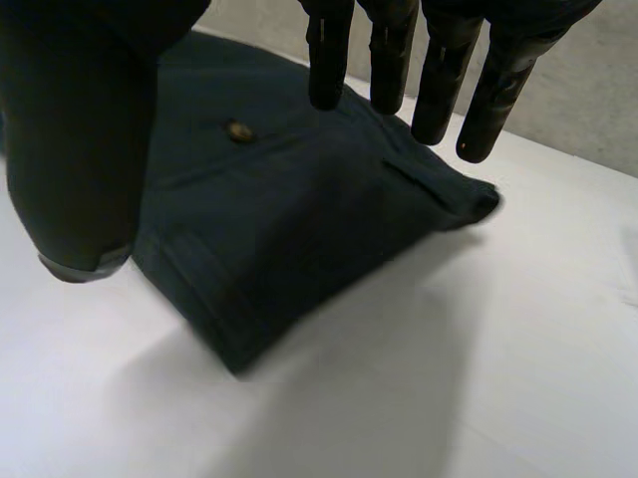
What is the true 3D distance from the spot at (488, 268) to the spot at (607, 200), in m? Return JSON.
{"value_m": 0.261}
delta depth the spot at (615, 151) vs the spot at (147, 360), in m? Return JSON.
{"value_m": 0.383}
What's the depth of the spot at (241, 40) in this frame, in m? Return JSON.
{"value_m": 0.765}
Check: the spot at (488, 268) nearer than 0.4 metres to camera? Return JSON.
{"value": true}
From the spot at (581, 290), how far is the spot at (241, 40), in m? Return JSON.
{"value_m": 0.737}
